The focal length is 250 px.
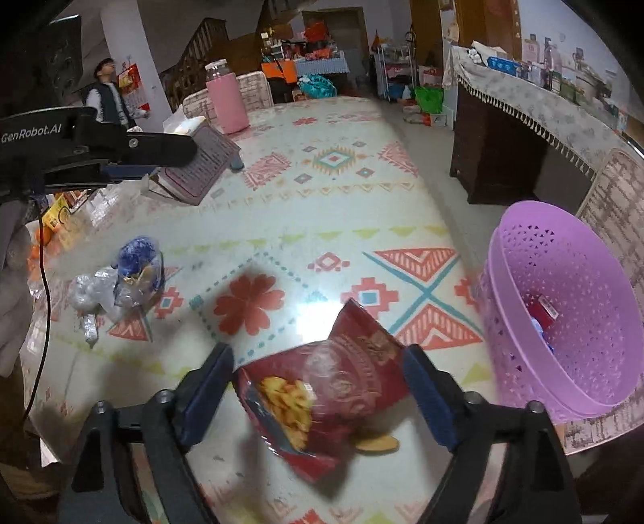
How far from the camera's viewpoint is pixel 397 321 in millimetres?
147

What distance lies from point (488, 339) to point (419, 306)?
0.054m

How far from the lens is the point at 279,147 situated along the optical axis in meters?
0.348

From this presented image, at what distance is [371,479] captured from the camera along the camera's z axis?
0.093 meters

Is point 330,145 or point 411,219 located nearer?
point 411,219

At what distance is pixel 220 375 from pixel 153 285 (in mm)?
152

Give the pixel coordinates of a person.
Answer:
[105, 97]

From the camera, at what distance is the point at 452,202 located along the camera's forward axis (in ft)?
4.436

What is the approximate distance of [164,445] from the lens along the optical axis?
46mm

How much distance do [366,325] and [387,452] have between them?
69 mm

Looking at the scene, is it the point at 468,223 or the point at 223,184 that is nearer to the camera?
the point at 223,184

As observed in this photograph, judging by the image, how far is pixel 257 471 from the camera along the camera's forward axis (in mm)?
102

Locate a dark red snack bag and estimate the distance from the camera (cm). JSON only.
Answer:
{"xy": [326, 395], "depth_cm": 9.2}

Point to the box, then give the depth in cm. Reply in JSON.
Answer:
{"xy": [201, 165], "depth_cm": 12.3}

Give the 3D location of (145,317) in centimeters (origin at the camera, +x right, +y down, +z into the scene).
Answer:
(-15.5, 3.5, 18.2)

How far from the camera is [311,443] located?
8.6 cm

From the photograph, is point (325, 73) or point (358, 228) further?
point (325, 73)

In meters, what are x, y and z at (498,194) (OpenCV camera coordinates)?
(1.173, -0.542, 1.223)

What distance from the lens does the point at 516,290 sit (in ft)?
0.376

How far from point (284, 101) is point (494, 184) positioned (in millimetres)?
2210

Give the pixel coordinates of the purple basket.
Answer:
(572, 306)
